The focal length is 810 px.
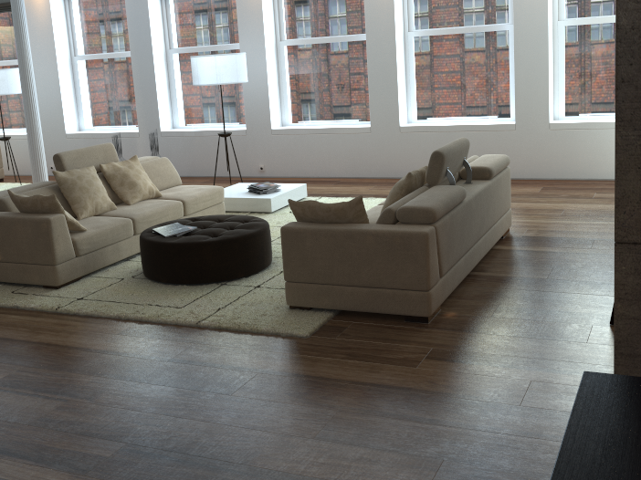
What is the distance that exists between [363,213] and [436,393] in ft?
5.04

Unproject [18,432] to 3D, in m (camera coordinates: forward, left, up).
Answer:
(3.91, 1.45, -0.92)

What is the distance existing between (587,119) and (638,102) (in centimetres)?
744

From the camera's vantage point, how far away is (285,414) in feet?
12.9

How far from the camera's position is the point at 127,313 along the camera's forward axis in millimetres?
5549

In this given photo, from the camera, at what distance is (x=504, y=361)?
4.40 m

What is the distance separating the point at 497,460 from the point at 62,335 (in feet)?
9.99

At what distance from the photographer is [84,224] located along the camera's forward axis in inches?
267

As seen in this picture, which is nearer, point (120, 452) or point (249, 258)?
point (120, 452)

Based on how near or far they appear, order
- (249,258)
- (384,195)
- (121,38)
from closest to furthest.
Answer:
1. (249,258)
2. (384,195)
3. (121,38)

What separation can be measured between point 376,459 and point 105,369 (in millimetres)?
1887

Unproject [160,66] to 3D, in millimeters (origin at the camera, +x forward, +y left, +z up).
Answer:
(11672, 2340, 2538)

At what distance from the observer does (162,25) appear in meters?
11.7

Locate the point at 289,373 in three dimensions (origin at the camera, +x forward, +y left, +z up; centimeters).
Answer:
(441, 17, -72)

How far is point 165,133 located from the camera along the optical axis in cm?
1174

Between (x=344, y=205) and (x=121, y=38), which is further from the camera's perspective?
(x=121, y=38)

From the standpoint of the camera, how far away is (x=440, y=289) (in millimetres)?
5189

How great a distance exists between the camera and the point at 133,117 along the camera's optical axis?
12.3 meters

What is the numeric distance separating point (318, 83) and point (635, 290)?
8621mm

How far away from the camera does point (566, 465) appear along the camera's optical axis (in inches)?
59.4

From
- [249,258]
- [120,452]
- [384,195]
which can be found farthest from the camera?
[384,195]

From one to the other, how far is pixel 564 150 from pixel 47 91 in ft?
25.6

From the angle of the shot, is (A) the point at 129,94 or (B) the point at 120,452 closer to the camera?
(B) the point at 120,452
